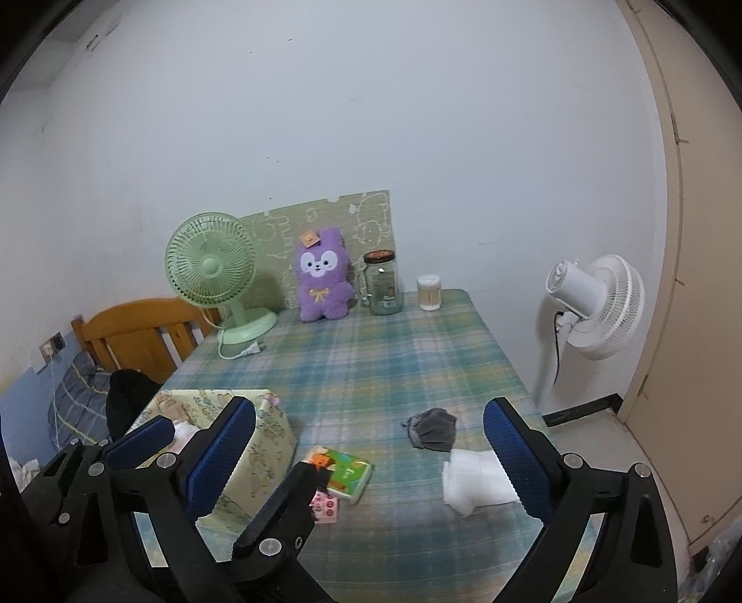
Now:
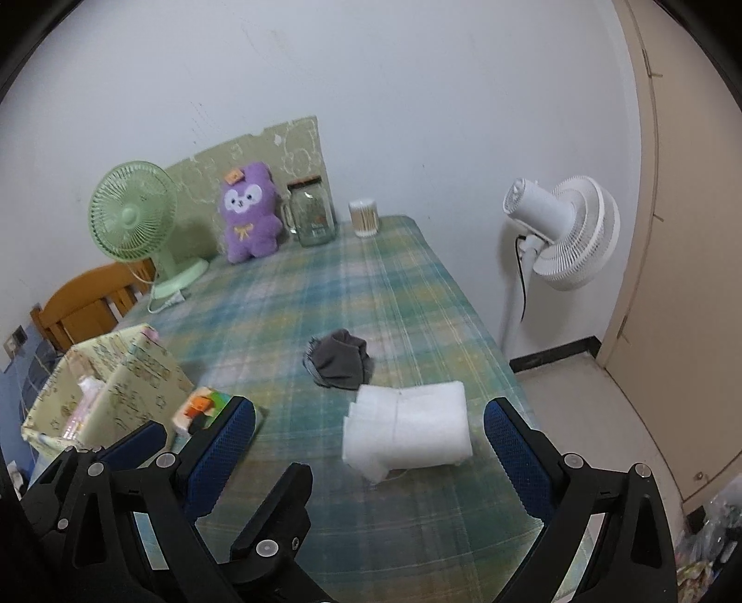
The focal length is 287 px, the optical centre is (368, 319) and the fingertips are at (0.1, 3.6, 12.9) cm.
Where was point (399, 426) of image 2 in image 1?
[483, 477]
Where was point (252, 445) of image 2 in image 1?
[363, 492]
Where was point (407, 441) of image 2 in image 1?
[489, 487]
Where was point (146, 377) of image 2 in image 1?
[271, 437]
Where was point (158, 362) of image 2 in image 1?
[278, 424]
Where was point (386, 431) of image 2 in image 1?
[474, 481]
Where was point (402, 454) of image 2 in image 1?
[485, 496]
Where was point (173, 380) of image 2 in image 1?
[286, 437]
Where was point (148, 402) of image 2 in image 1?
[272, 457]
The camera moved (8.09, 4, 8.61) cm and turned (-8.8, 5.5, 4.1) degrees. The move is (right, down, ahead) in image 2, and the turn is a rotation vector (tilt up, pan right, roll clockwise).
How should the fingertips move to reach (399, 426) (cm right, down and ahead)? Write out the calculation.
Same point in image 1: (483, 477)
Lens distortion: too large to triangulate
Depth by eye ≈ 18.6 cm
Right of the camera ≈ 2.2 cm
Down from the camera ≈ 7.3 cm
Offset = (right, down, depth) − fingertips = (2.2, 7.3, 18.6) − (0.1, 3.6, 12.9) = (2.1, 3.7, 5.7) cm
Is that point where the fingertips would close? no
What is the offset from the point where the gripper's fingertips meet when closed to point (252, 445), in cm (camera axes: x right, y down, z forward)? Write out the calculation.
Same point in image 1: (363, 492)
Lens distortion: too large to triangulate
Depth by eye ≈ 21.7 cm
Right of the camera ≈ -10.1 cm
Down from the camera ≈ 10.9 cm
Offset = (right, down, depth) − fingertips = (-10.1, 10.9, 21.7) − (0.1, 3.6, 12.9) = (-10.2, 7.3, 8.8) cm
Is that point where the fingertips would close? no
